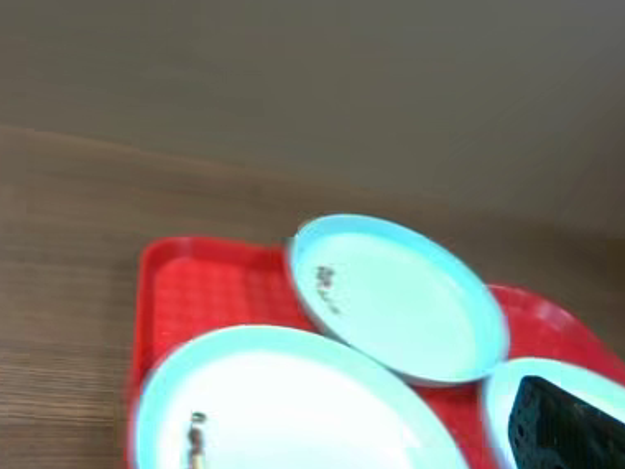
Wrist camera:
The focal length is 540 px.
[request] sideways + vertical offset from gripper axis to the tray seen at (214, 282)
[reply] The gripper should go 25 millimeters left and 160 millimeters down.
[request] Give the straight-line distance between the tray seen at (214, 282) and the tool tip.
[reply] I estimate 330 millimeters.
